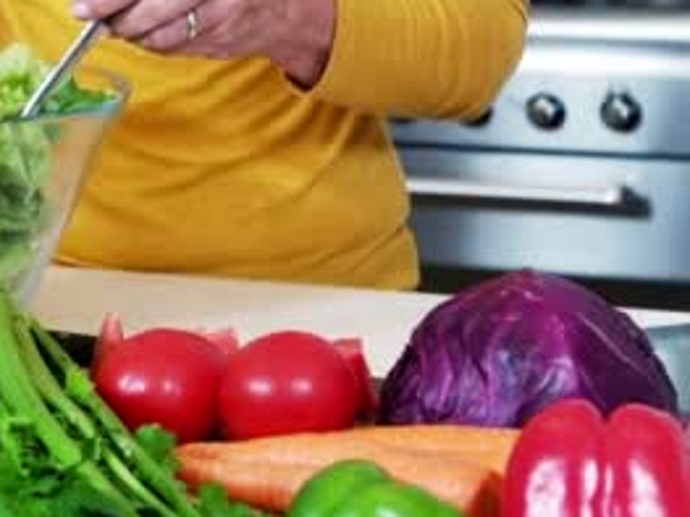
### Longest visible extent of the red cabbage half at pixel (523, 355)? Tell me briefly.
I'd put the red cabbage half at pixel (523, 355) at 0.13 m.

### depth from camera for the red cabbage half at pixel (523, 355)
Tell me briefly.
About 2.06 m.

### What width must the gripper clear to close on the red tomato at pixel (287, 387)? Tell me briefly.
That'd be about 0.07 m.

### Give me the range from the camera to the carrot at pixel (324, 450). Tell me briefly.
The carrot at pixel (324, 450) sits about 2.02 m away.

